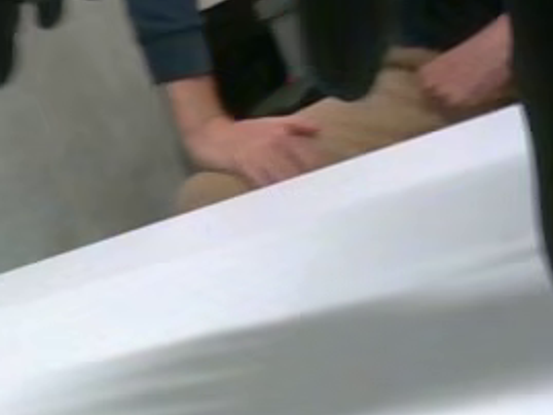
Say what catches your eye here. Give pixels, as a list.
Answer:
- seated person (262, 138)

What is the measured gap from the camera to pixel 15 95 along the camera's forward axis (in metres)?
1.18

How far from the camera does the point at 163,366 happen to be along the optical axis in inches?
15.60

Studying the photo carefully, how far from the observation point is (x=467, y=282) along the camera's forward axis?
1.178 ft

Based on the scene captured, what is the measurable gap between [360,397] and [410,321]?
0.175 ft

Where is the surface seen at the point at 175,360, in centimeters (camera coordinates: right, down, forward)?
(-5.0, 7.6, 39.6)

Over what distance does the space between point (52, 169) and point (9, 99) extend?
0.409 feet

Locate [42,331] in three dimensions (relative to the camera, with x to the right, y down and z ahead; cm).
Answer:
(-15.8, 8.4, 52.8)

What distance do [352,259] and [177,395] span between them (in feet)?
0.41

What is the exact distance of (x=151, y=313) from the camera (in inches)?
18.70

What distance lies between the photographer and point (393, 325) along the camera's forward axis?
0.35m

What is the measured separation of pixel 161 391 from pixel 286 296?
8.6 centimetres

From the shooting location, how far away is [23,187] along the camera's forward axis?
1.13 m

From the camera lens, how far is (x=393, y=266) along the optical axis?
1.330 feet

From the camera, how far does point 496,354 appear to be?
29.9cm
